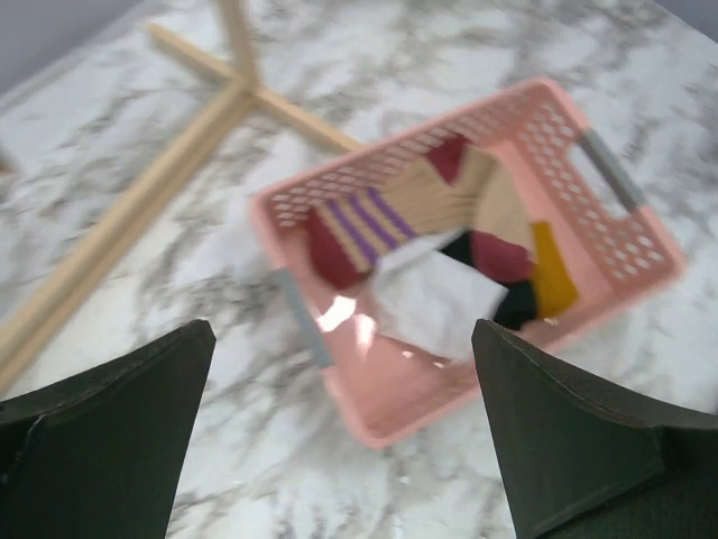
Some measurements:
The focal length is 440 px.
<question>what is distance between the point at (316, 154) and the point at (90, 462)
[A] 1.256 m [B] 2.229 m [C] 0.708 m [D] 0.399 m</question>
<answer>[D]</answer>
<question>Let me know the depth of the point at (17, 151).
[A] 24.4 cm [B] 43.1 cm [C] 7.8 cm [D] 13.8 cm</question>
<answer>[B]</answer>
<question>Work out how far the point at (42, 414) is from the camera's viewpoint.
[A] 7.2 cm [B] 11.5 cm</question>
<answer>[A]</answer>
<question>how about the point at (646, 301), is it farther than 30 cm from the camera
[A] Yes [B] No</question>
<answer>[A]</answer>
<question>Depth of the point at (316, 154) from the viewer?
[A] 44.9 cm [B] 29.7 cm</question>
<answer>[A]</answer>
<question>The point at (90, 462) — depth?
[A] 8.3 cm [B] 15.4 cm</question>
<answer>[A]</answer>
